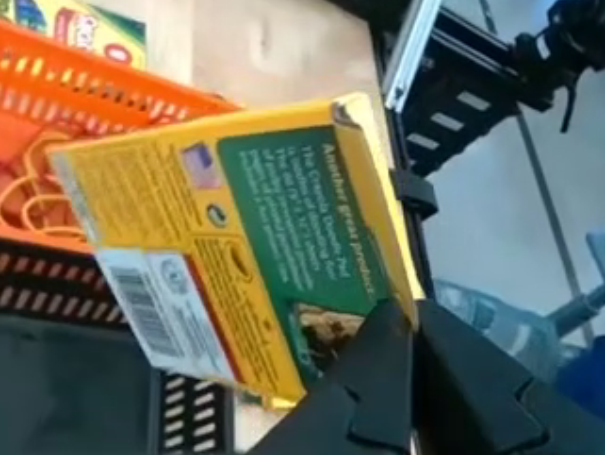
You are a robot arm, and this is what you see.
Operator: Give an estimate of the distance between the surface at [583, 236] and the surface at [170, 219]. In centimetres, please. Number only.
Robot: 258
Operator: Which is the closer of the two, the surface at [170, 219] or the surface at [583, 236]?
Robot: surface at [170, 219]
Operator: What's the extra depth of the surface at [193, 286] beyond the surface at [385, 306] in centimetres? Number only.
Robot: 4
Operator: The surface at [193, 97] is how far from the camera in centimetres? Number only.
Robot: 35
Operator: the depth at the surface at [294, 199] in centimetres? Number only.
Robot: 11
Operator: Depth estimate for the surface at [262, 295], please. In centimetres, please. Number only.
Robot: 12
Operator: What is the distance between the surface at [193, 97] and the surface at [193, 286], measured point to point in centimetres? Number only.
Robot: 23
